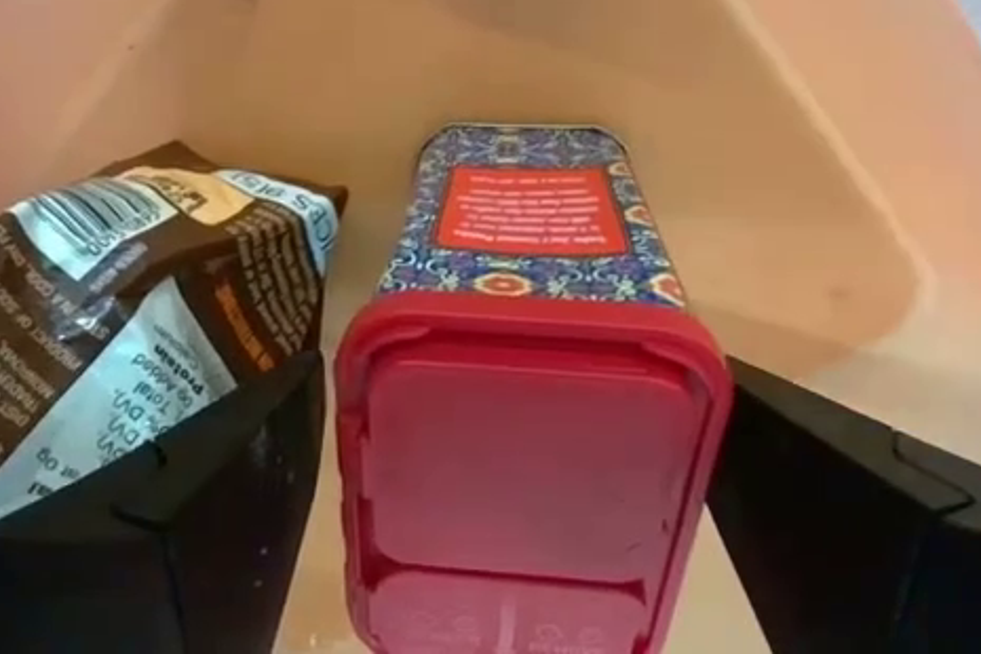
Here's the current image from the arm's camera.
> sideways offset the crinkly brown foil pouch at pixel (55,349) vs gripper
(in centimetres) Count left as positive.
6.7
